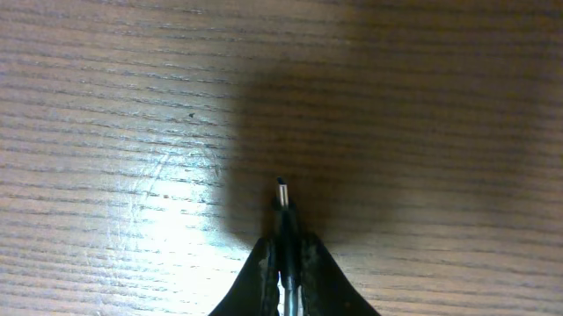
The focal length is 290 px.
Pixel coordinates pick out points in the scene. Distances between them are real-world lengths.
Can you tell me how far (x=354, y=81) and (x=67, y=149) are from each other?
3.52 inches

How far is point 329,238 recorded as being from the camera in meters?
0.095

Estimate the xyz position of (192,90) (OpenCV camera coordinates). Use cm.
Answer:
(-2.5, -1.9, 8.3)

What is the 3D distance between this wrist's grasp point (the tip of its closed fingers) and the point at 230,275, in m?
0.019

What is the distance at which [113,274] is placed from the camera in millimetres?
99

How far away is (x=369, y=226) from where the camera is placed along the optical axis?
0.094m

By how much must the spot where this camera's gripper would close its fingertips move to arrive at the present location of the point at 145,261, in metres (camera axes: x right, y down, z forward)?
(-0.046, 0.001, 0.003)

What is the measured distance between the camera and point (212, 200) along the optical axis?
92mm

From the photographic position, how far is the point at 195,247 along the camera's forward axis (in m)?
0.096

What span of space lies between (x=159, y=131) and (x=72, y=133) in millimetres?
27

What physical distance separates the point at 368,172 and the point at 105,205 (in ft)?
0.279

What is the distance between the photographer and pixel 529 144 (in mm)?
87

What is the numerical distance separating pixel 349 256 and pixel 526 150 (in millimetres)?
64

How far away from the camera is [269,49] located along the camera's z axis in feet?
0.261

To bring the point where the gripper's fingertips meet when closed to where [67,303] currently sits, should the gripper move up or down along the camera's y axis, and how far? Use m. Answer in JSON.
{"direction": "down", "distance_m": 0.019}

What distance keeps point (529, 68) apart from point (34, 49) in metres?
0.140

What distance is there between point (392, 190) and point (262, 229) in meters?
0.044

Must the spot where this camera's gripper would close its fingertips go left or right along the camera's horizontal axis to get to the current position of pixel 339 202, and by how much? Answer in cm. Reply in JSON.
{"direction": "right", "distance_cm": 2.0}

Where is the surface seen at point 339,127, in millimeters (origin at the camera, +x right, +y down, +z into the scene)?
(18, -9, 85)

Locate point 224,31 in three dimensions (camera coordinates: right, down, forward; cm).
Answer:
(-1.5, -3.5, 7.8)

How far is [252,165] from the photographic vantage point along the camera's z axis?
8.8 cm

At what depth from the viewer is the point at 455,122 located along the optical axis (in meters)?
0.085
